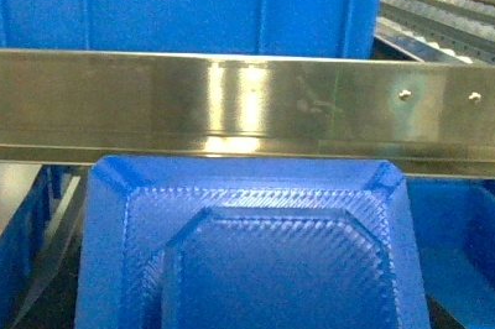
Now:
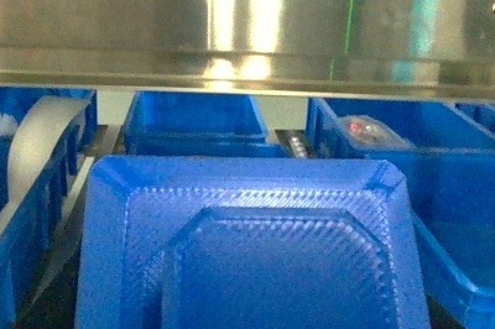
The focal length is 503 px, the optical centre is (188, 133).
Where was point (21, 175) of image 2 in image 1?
[5, 202]
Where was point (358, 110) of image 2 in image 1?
hidden
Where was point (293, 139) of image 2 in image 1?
hidden
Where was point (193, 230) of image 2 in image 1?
on the gripper
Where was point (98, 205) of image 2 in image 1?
on the gripper
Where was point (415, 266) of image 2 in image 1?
on the gripper
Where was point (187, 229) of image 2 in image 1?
on the gripper
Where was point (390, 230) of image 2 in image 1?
on the gripper
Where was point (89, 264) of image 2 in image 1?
on the gripper
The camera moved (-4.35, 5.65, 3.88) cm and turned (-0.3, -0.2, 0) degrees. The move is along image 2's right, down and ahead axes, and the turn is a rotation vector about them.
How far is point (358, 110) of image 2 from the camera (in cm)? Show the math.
Same point in image 1: hidden, so can't triangulate
Estimated depth ≈ 145.3 cm
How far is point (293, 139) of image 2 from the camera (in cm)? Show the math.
Same point in image 1: hidden, so can't triangulate
Estimated depth ≈ 151.0 cm
